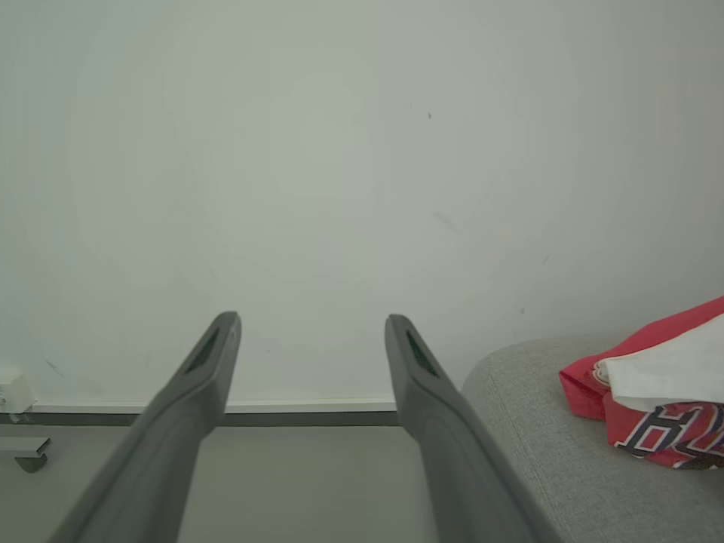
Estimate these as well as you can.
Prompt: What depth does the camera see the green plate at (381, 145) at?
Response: I can't answer that: there isn't a green plate in the photo.

